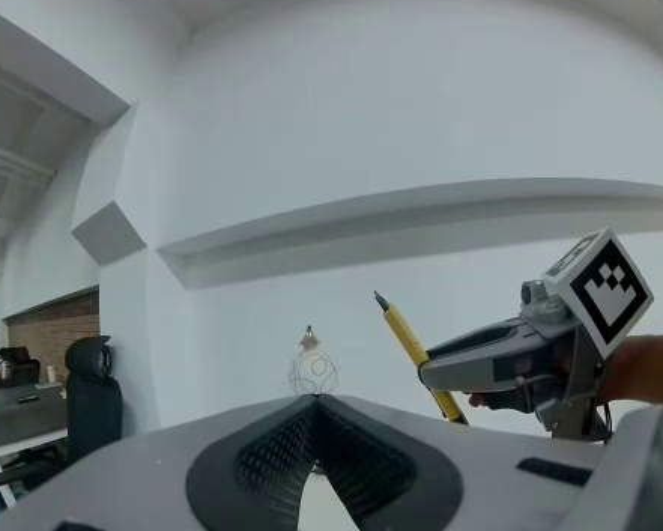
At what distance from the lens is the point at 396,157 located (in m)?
0.591

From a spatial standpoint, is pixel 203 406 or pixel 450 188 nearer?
pixel 450 188

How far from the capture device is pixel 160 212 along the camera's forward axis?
0.736 metres

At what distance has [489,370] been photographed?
0.144 m

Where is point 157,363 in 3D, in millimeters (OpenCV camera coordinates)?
(-613, 336, 623)

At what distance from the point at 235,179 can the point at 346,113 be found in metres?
0.409

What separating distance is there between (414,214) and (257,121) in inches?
24.56

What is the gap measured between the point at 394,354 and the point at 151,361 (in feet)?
2.700

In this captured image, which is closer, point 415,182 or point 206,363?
point 415,182

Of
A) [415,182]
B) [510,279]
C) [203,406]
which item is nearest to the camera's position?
[415,182]

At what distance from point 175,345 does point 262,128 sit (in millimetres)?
855

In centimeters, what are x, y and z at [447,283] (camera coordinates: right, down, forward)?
(35.7, 5.1, 66.1)

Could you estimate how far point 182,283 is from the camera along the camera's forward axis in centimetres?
82.1

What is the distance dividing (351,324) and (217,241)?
1.803 ft

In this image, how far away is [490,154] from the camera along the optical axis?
548 millimetres

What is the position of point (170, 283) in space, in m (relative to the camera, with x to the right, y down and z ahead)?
(-0.625, 0.061, 0.760)

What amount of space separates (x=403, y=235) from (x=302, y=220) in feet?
1.050

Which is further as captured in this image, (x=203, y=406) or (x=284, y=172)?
(x=203, y=406)

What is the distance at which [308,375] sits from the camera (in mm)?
491

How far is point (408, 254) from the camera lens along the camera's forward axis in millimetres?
698

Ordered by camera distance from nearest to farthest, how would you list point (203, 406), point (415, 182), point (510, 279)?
point (415, 182)
point (510, 279)
point (203, 406)

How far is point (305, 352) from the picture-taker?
21.35 inches

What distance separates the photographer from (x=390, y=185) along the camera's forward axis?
579 mm
